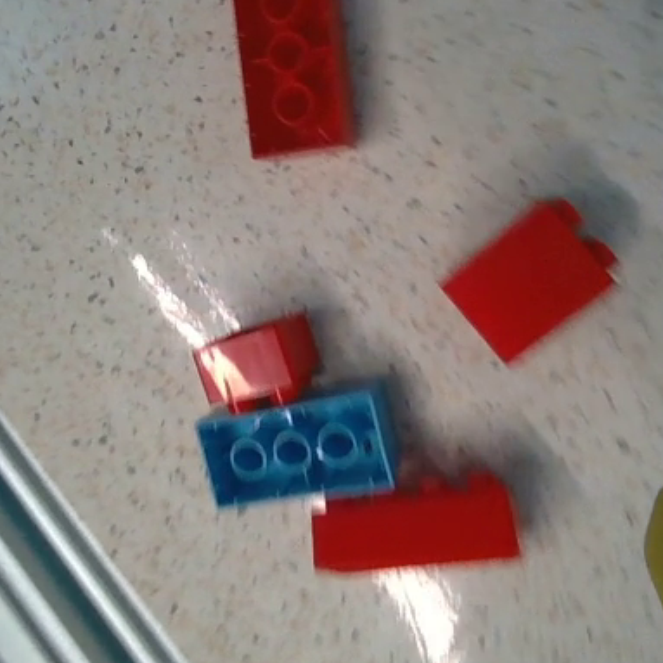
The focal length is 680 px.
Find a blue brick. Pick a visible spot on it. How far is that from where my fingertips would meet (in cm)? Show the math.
Where the fingertips would meet: pixel (310, 518), depth ≈ 9.3 cm
Blue brick: pixel (329, 442), depth ≈ 22.5 cm
Forward = object depth − fingertip depth = 22.5 − 9.3 = 13.2 cm
Right of the fingertips ≈ 0.8 cm
Down from the fingertips ≈ 2.4 cm
Total distance = √(forward² + right² + down²) = √(13.2² + 0.8² + 2.4²) = 13.4 cm
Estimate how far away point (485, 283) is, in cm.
19.5
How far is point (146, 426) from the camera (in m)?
0.27
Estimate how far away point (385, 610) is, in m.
0.25
